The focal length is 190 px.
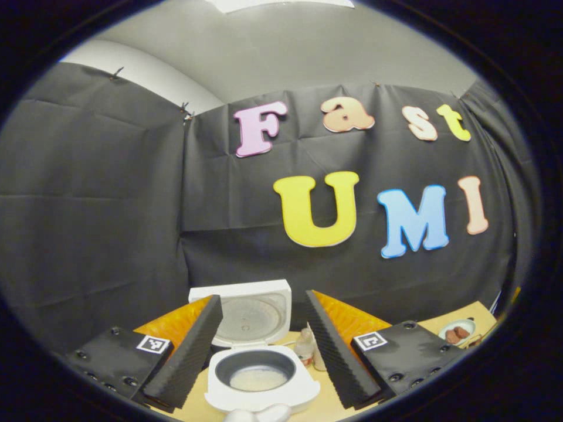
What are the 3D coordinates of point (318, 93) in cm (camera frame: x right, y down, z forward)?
(22.2, -71.6, 81.4)

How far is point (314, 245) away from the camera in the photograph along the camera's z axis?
0.759 metres

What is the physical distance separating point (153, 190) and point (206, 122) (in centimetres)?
58.8

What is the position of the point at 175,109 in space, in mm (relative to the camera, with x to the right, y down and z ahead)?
(-663, -764, 906)

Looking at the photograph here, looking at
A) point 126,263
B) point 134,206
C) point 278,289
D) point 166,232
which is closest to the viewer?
point 278,289

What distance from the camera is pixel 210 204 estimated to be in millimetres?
888

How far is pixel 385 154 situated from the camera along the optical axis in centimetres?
71.4

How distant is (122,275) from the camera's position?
1.670 feet

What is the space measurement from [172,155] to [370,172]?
102.2cm

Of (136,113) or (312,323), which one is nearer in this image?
(312,323)

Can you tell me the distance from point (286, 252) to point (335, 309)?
2.255ft

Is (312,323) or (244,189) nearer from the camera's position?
(312,323)

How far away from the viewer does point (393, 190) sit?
27.18 inches

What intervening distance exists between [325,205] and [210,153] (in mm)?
676

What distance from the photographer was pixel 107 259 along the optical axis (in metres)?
0.460

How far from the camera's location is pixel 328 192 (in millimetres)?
773

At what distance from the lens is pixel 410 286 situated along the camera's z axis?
644 mm

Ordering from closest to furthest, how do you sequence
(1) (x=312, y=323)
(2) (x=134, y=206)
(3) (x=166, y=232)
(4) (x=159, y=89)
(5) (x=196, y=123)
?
(1) (x=312, y=323) → (2) (x=134, y=206) → (3) (x=166, y=232) → (5) (x=196, y=123) → (4) (x=159, y=89)

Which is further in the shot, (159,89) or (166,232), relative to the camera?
(159,89)

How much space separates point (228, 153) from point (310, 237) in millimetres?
627

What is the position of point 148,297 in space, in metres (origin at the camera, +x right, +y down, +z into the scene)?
(-0.582, 0.447, 0.599)

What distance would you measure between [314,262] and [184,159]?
0.957 meters

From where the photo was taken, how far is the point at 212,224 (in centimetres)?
87.5
